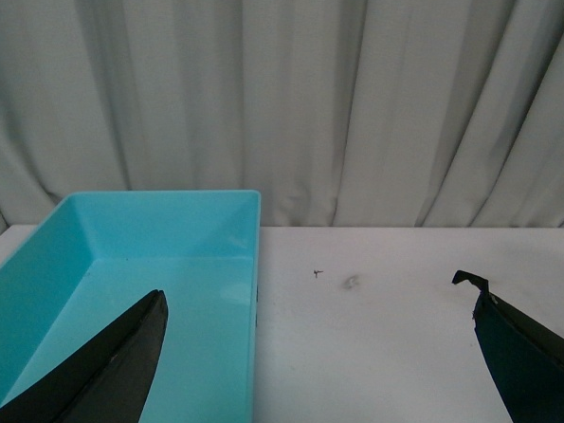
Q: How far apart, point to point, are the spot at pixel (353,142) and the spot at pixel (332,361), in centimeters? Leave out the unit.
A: 27.0
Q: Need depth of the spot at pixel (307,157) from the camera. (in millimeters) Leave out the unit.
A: 513
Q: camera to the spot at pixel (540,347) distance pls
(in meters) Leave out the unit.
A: 0.077
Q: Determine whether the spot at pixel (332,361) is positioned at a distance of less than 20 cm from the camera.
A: No.
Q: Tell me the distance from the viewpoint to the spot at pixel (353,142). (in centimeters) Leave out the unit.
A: 49.5
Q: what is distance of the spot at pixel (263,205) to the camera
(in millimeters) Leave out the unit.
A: 563
